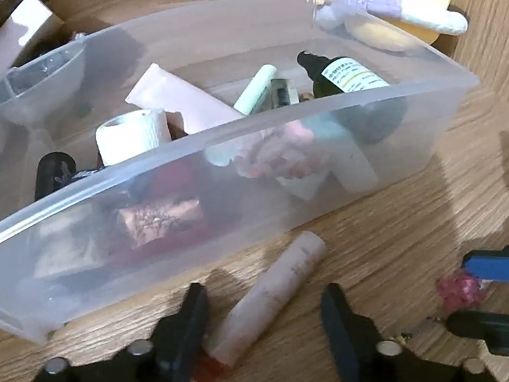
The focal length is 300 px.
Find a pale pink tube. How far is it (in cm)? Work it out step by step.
Position in the image: (276, 291)
Endpoints: (241, 298), (271, 324)
Apparent span = √((271 − 241)² + (324 − 298)²) = 40 px
Actual span ≈ 1.7 cm
Distance from the camera = focal length × actual span / apparent span = 300 × 1.7 / 40 = 12.8 cm
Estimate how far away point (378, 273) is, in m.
0.14
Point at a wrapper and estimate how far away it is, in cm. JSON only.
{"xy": [459, 293], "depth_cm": 12.4}
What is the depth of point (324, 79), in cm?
17.8
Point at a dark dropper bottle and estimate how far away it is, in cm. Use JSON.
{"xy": [338, 76], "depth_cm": 17.0}
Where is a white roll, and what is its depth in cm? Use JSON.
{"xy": [129, 136], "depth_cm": 13.0}
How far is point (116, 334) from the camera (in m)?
0.12
